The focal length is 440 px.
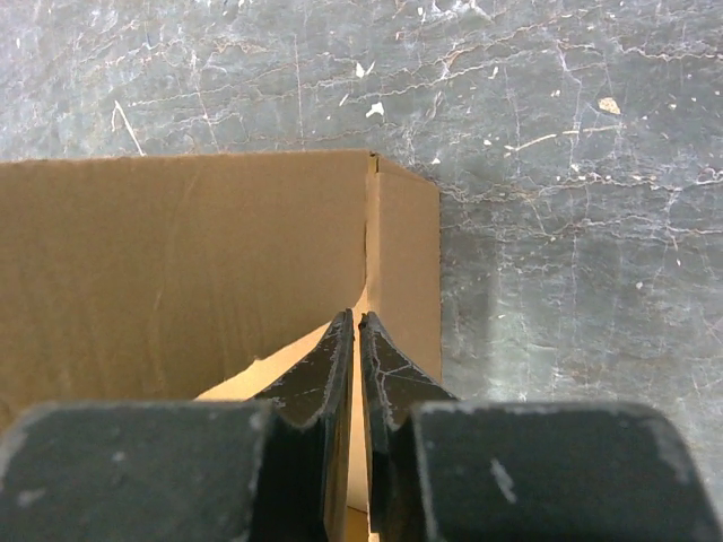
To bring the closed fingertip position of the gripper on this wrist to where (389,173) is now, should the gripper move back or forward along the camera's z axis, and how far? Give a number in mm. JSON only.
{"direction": "forward", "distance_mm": 23}

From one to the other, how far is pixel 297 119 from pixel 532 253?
157mm

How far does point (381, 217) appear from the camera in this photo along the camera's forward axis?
167mm

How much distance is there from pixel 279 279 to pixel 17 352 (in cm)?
6.4

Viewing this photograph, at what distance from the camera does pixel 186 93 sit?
0.316 m

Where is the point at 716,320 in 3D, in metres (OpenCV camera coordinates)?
(0.134, 0.018, 0.164)

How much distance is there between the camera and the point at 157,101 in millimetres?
334

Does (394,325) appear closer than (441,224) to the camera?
Yes

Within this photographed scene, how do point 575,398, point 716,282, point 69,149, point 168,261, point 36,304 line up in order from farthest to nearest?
point 69,149 > point 575,398 > point 716,282 > point 168,261 > point 36,304

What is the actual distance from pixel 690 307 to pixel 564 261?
0.159ft

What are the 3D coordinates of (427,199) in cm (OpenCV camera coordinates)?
(3.1, -3.4, 20.4)

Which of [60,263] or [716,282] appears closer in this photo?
[60,263]

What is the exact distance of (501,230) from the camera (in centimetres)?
20.4

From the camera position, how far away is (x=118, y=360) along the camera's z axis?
0.089 metres

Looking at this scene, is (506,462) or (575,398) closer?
(506,462)

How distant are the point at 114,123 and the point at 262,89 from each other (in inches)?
6.64

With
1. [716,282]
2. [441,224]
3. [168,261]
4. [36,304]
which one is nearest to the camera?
[36,304]

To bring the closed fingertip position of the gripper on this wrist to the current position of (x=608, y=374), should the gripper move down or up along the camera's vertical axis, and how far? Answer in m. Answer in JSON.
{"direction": "down", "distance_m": 0.026}

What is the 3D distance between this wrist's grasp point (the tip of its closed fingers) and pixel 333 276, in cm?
1.7

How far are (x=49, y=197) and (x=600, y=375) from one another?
0.651ft

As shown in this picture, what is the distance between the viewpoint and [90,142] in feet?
1.269

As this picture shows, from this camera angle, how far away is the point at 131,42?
1.147 feet

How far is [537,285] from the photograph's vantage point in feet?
0.646

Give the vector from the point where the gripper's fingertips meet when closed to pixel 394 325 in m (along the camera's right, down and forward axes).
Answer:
(0.015, 0.004, 0.027)

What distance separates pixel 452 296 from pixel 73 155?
381 millimetres

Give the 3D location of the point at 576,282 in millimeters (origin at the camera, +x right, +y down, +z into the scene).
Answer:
(92, 4, 188)

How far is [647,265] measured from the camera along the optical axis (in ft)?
0.573
